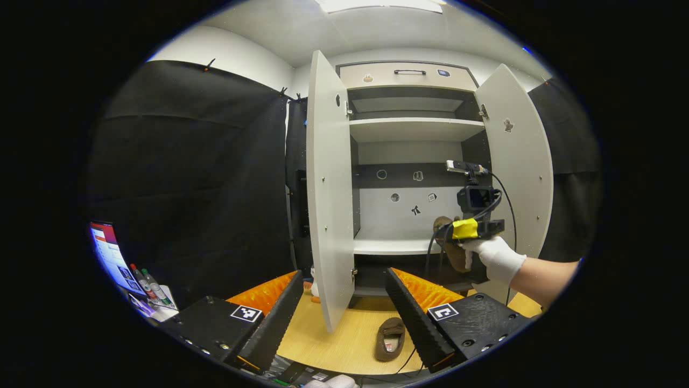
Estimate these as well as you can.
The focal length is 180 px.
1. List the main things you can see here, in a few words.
Cabinet, brown shoes, gripper jaws, gloved hand, black curtains
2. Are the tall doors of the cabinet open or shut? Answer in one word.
Open
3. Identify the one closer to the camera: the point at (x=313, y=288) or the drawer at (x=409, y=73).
It's the drawer.
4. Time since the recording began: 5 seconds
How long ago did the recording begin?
5 seconds ago
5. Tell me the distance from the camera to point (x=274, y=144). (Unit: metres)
Point (x=274, y=144) sits about 1.018 m away.
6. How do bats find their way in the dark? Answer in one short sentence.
Many bats make high-pitched calls and listen for the echoes.
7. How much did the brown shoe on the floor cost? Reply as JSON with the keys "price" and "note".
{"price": null, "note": "The photo can't show what the shoe cost."}
